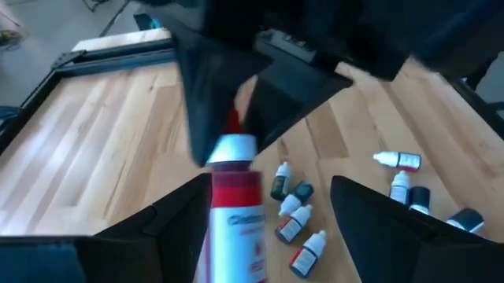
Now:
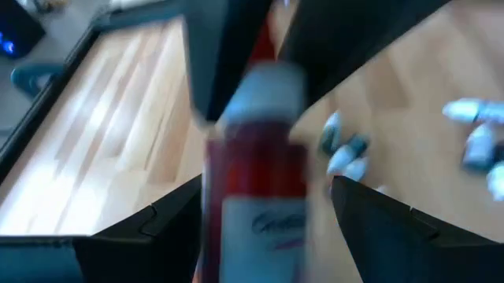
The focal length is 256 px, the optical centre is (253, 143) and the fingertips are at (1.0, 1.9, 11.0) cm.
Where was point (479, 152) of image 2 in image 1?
[400, 193]
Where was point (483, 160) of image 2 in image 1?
[403, 201]
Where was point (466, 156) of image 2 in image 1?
[391, 197]
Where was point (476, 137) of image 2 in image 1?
[397, 182]
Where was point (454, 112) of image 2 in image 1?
[382, 156]
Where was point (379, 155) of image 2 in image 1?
[321, 200]
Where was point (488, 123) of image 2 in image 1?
[406, 168]
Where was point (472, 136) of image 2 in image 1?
[395, 180]
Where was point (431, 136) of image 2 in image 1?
[365, 180]
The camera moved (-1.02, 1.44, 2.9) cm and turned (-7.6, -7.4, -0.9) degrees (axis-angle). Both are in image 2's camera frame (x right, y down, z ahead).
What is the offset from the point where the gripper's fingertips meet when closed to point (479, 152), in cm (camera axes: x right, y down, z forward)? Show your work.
In image 1: (400, 193)
Lens distortion: small, but the parallax is too slight for a reliable depth
Depth by eye ~ 21.1 cm
Right of the camera ~ 18.9 cm
Down from the camera ~ 0.7 cm
From the fingertips = (right, down, depth) - fingertips = (18.9, 0.7, 21.1) - (1.0, 1.9, 11.0) = (17.9, -1.2, 10.1) cm
Between the fingers? no
